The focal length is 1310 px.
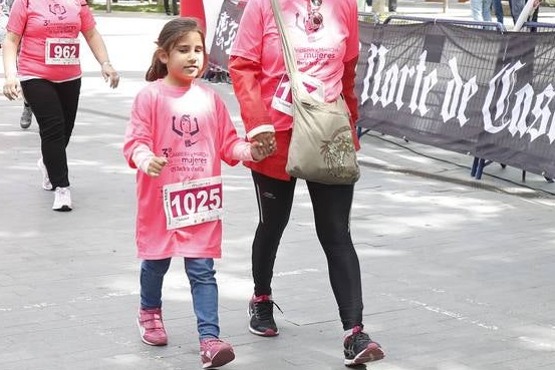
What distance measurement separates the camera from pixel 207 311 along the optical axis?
5.45 m

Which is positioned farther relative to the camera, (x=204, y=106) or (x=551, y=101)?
(x=551, y=101)

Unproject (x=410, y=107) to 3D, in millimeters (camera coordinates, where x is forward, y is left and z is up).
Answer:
(11558, -1177, 683)

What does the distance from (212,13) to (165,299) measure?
10523 millimetres

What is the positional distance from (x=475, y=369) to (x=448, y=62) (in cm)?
584

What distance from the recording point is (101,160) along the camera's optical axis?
1126 centimetres

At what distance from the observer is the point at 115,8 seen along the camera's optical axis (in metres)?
51.4

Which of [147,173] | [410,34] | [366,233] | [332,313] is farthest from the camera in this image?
[410,34]

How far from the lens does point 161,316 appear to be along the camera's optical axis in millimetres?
5918

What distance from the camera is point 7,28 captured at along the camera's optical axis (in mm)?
8939

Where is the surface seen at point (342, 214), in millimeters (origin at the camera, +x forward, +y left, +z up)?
(5488, -272, -121)

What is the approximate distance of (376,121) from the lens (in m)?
12.1

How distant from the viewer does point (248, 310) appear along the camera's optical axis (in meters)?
6.48

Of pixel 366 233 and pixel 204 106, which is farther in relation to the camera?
pixel 366 233

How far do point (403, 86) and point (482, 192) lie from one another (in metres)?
2.11

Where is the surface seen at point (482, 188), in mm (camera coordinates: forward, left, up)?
(10071, -1565, -21)

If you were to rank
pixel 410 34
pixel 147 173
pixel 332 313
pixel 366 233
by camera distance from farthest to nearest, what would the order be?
pixel 410 34, pixel 366 233, pixel 332 313, pixel 147 173

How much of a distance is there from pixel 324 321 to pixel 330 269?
792mm

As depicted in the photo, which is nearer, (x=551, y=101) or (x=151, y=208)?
(x=151, y=208)

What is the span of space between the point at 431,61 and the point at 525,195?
1.98 metres

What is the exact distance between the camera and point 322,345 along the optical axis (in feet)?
19.3

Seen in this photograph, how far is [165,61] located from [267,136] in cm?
61

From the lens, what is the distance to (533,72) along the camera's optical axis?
9787mm
